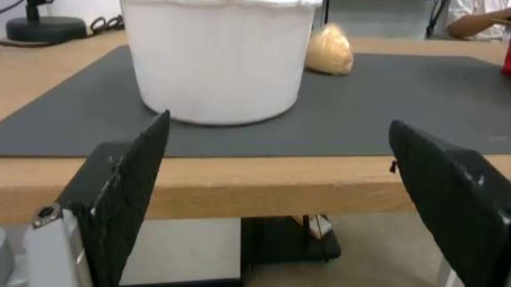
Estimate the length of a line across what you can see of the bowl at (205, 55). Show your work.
Physical size: about 18.9 cm
Opposite edges: (129, 49), (304, 64)
Size in pixels = sqrt((304 - 129)^2 + (64 - 49)^2) = 176 px
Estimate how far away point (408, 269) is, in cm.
128.0
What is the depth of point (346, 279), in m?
1.220
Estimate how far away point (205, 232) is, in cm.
104.6
